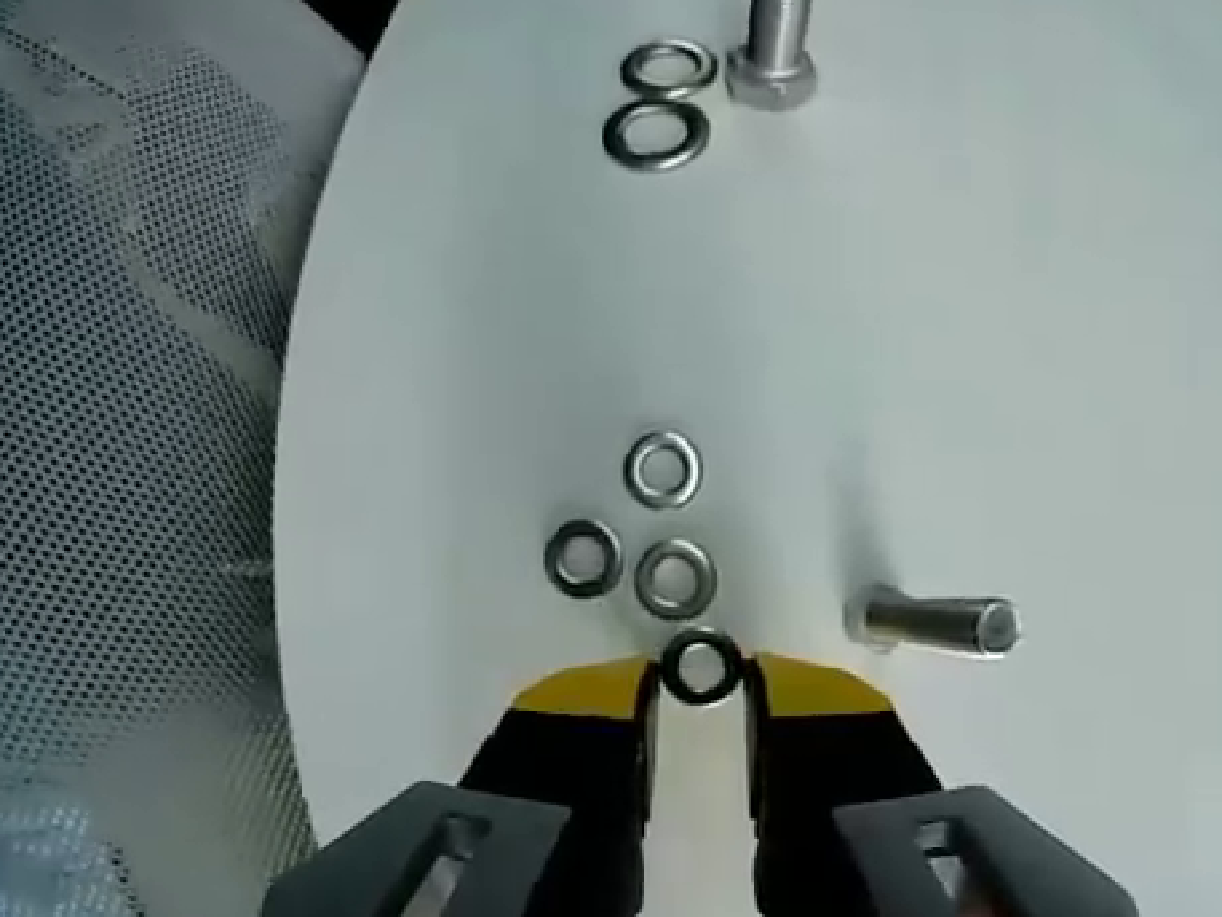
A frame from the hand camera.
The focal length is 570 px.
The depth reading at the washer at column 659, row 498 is 138 millimetres.
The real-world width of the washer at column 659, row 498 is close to 19 millimetres.
